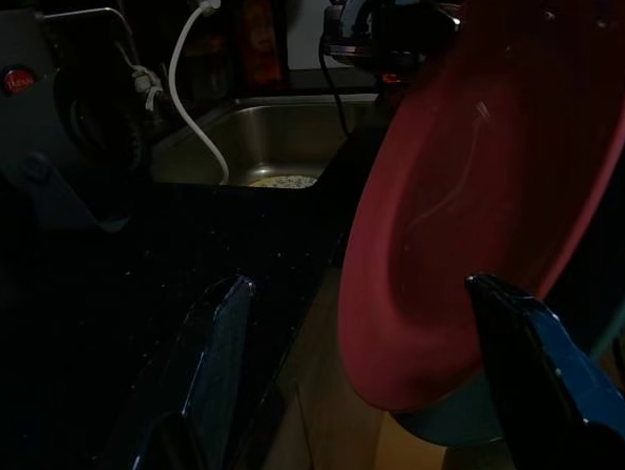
> How far is the point at (43, 171) from me, looking through this camera? Give it in metres. No need to be exact. Format: JSON
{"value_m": 0.46}
> Please compute the straight-line distance between the point at (379, 183) and the point at (183, 399). Give it in metres. No need to be exact. Format: JSON
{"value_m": 0.25}
> Work out how far the point at (183, 399) is from the camera's viewpoint. Give it in metres. No need to be exact. Format: JSON
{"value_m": 0.07}
> How far back from the lens is the point at (405, 335)? Give it in metres. No need to be exact. Format: JSON
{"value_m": 0.21}
